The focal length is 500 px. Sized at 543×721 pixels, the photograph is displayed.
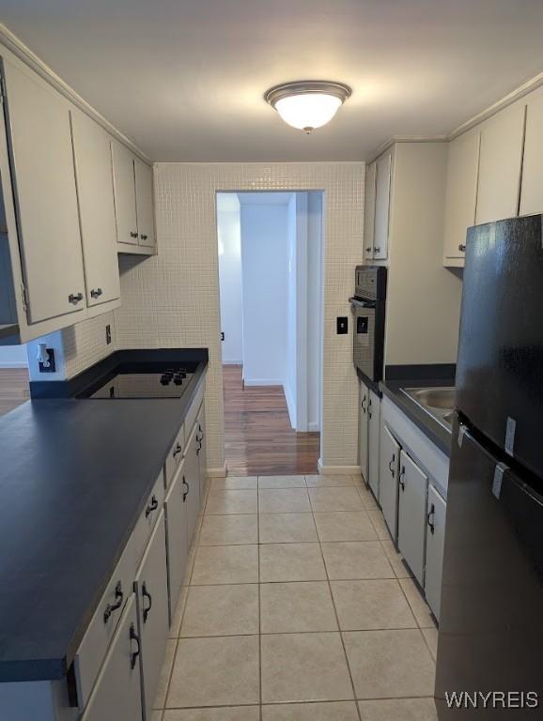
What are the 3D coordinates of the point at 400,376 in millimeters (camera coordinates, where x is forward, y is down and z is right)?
(3033, 99, 781)

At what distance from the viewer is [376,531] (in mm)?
3039

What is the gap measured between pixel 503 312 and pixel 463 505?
0.60 m

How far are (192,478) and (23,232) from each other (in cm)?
167

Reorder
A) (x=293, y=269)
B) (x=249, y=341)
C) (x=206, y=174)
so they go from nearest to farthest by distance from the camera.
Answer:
(x=206, y=174) < (x=293, y=269) < (x=249, y=341)

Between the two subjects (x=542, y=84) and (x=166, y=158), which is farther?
(x=166, y=158)

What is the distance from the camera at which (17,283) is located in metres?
1.47

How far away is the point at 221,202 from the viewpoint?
702cm

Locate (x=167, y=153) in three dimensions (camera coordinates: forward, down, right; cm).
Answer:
(304, -126, -63)

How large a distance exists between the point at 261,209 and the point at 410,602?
4.98 m

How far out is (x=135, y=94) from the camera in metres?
1.95

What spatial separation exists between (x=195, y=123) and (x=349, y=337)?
1.85 m

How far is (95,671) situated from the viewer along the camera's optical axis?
1157 mm

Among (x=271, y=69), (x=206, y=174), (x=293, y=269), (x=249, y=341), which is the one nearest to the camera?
(x=271, y=69)

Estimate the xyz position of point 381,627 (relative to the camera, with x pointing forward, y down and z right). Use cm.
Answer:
(226, 120, 50)

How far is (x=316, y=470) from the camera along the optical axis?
3.93m

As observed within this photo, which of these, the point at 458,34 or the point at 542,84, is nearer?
the point at 458,34

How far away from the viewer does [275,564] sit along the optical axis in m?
2.74

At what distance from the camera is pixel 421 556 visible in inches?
92.2

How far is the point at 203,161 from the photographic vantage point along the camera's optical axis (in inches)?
130

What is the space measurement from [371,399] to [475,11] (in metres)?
2.32

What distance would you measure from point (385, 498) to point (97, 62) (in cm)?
258

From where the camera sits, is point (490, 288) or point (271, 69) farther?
point (271, 69)
